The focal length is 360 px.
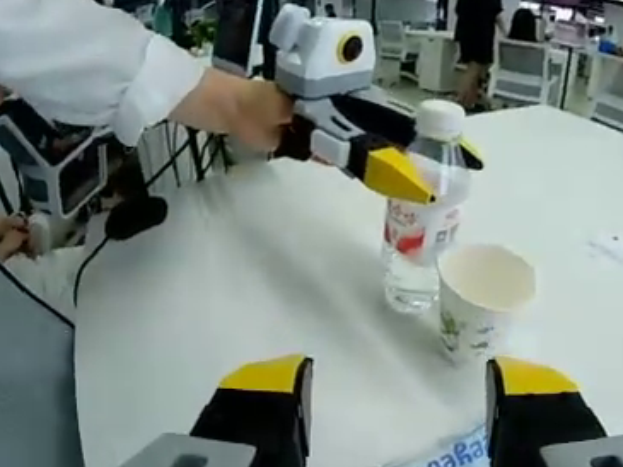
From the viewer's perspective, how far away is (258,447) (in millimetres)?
67

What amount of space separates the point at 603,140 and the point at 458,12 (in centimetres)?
292.5

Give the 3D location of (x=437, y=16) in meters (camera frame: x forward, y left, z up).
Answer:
(4.668, -1.847, 3.451)

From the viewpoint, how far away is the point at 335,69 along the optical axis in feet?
0.87

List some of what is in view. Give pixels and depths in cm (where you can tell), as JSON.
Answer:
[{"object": "paper cup", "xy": [482, 299], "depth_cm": 20.6}, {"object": "white table", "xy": [226, 300], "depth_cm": 34.4}, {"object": "white sleeve", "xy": [21, 28]}]

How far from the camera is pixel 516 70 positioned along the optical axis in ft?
7.25

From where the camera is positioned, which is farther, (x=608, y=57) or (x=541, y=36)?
(x=541, y=36)

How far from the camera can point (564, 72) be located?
2.60 m

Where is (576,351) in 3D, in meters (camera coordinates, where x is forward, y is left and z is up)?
(0.231, -0.215, -0.108)

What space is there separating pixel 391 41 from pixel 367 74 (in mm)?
4748

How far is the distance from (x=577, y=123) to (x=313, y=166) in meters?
0.73

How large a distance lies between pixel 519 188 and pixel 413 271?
0.32 m

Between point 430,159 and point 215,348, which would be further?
point 215,348

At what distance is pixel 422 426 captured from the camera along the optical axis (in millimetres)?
215

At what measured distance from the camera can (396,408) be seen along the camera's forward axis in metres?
0.23

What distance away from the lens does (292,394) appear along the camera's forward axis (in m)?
0.09

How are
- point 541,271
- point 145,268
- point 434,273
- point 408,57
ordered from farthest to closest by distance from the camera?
point 408,57 > point 145,268 > point 541,271 > point 434,273

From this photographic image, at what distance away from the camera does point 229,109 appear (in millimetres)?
323
